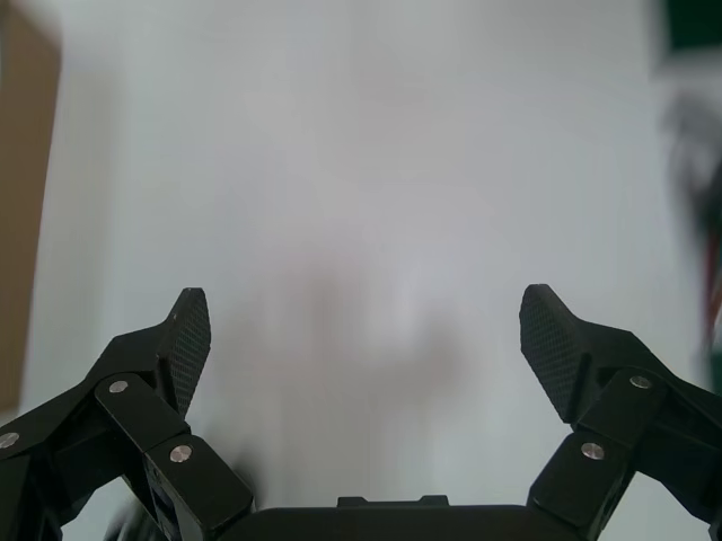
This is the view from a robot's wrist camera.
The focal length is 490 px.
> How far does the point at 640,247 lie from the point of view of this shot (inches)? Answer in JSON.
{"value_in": 32.2}
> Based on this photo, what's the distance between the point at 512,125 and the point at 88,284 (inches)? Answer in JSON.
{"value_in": 28.1}
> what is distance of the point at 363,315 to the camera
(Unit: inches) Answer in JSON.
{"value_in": 29.5}
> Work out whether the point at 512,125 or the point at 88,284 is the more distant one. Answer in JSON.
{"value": "point at 512,125"}
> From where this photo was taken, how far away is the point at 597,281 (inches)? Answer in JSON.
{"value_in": 31.5}
